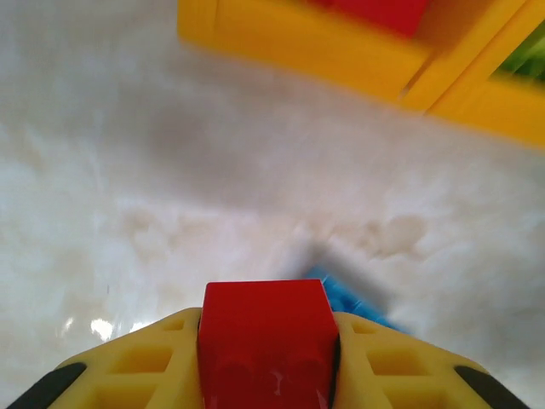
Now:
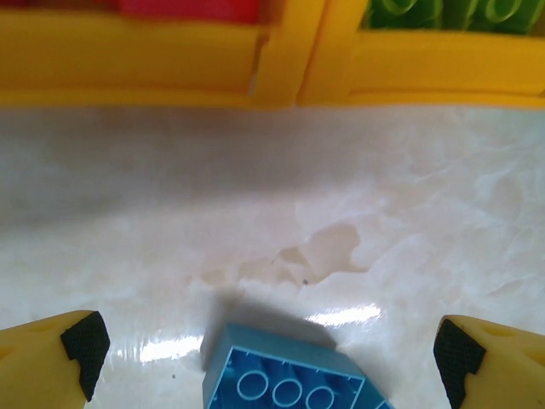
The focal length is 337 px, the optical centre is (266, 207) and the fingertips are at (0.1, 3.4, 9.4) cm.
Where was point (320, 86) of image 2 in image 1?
[448, 106]
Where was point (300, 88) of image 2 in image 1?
[432, 104]
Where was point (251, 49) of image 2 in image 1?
[416, 68]
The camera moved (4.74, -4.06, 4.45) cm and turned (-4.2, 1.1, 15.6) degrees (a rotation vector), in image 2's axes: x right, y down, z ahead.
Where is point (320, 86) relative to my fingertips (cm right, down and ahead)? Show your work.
In image 1: (448, 106)
Lens distortion: small
Corrected for the turn = (448, 106) rotated by (4.2, -1.1, -15.6) degrees = (407, 34)
Disparity in x = 407 - 320 = 87 px
Pixels from centre = 407 - 266 = 141 px
Depth = (focal length * move right - pixels from centre * move ahead) / disparity = (337 * 4.74 - 141 * 4.45) / 87 = (1597.38 - 627.45) / 87 = 969.93 / 87 = 11.1 cm
Right of the camera = (x - centre x) * depth / focal length = (320 - 266) * 11.1 / 337 = 1.8 cm
Down from the camera = (y - centre y) * depth / focal length = (86 - 207) * 11.1 / 337 = -4.0 cm
Offset = (right, down, depth) - fingertips = (1.8, -4.0, 11.1) - (0.1, 3.4, 9.4) = (1.7, -7.4, 1.7) cm
If I closed now, would that point be between the fingertips? no
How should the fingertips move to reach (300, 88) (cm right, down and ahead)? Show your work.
In image 1: (432, 104)
Lens distortion: small
Corrected for the turn = (432, 104) rotated by (4.2, -1.1, -15.6) degrees = (391, 36)
Disparity in x = 391 - 300 = 91 px
Pixels from centre = 391 - 266 = 125 px
Depth = (focal length * move right - pixels from centre * move ahead) / disparity = (337 * 4.74 - 125 * 4.45) / 91 = (1597.38 - 556.25) / 91 = 1041.13 / 91 = 11.4 cm
Right of the camera = (x - centre x) * depth / focal length = (300 - 266) * 11.4 / 337 = 1.2 cm
Down from the camera = (y - centre y) * depth / focal length = (88 - 207) * 11.4 / 337 = -4.0 cm
Offset = (right, down, depth) - fingertips = (1.2, -4.0, 11.4) - (0.1, 3.4, 9.4) = (1.1, -7.4, 2.0) cm
If I closed now, would that point be between the fingertips? no
